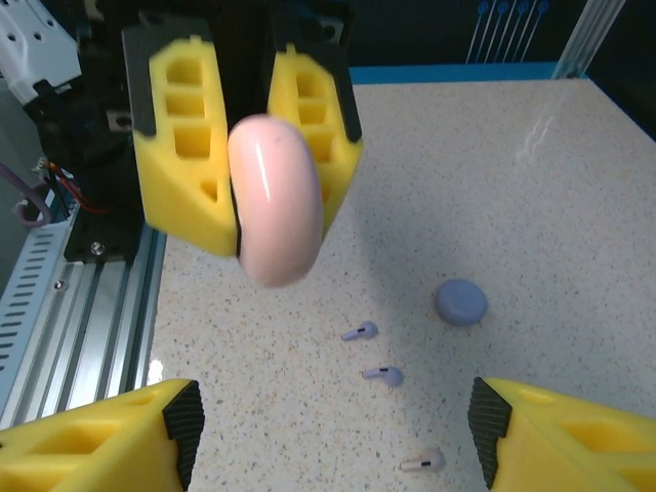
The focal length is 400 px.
> Which side edge of the frame is the round lilac case at pixel (460, 301) closest to: left or right?
right
> If a hook dragged the round lilac case at pixel (460, 301) horizontally until it lined up with the picture's centre, would it move left or right?
left
